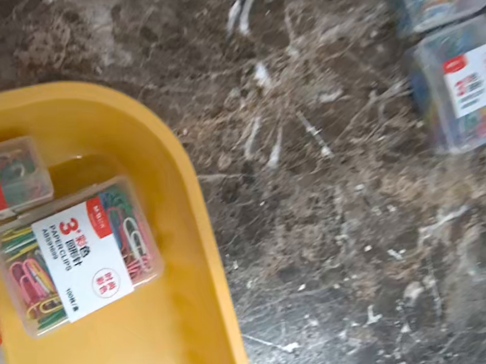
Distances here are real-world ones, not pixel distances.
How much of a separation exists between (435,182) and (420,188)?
0.012 metres

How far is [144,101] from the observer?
8.78 inches

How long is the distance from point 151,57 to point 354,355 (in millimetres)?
209

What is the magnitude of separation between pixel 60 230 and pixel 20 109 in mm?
56

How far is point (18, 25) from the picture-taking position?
0.198m

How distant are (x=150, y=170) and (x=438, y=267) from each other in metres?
0.214

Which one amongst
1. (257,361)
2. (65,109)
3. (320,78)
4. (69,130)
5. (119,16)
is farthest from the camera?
(320,78)

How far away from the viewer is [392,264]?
28.5 centimetres

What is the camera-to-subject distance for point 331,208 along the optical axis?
0.880 ft

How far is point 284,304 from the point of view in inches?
9.91

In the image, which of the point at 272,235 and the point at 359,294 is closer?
the point at 272,235

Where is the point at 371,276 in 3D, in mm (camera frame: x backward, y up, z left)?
(-278, -57, -78)

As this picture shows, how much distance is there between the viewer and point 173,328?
8.45 inches

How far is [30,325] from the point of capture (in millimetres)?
169

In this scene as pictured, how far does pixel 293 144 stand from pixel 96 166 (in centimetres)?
11.9

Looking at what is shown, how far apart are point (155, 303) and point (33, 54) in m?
0.138

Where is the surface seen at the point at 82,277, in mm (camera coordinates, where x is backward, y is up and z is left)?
(-178, -41, 73)

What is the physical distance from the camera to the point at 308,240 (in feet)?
0.855

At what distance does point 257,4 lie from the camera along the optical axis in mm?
254

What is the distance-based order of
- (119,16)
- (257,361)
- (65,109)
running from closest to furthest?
(65,109)
(119,16)
(257,361)

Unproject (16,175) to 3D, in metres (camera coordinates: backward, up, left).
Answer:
(-0.149, 0.003, 0.089)

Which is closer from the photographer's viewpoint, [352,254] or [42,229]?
[42,229]
